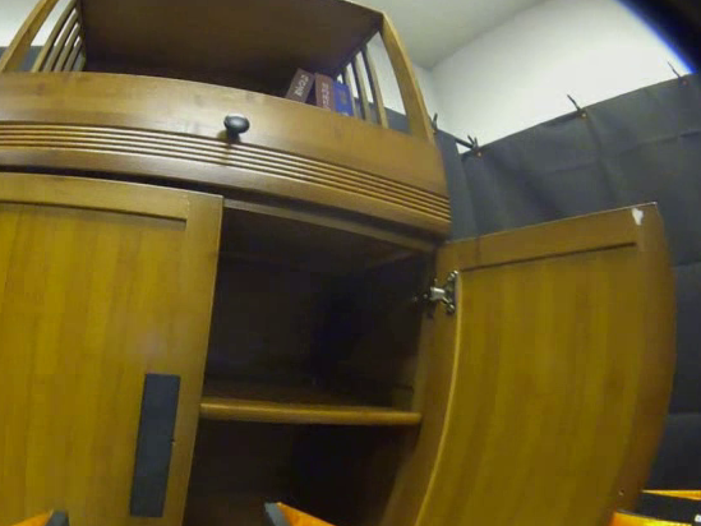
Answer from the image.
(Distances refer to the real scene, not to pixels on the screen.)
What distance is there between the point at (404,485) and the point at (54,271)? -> 475 millimetres
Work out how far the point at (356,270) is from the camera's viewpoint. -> I'd say 699 millimetres.
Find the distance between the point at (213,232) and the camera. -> Its depth is about 366 millimetres.
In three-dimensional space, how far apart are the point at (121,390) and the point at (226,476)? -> Straight line: 509 millimetres.
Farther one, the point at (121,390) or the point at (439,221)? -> The point at (439,221) is further away.
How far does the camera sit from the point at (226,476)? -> Looks like 667 millimetres.
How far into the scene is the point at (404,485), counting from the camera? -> 437 millimetres.
